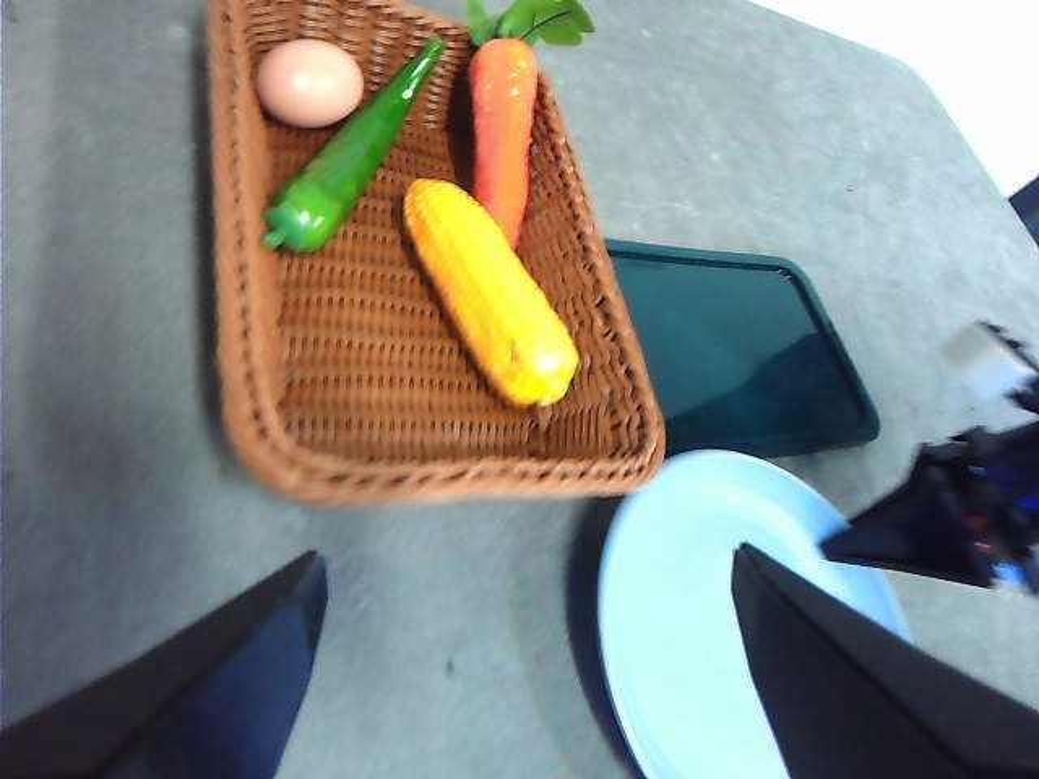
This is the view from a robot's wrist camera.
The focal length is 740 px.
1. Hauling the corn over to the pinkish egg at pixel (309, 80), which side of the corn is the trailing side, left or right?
Right.
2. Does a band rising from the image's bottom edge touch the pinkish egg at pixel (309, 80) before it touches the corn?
No.
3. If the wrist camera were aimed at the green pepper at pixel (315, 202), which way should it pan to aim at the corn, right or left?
Right.
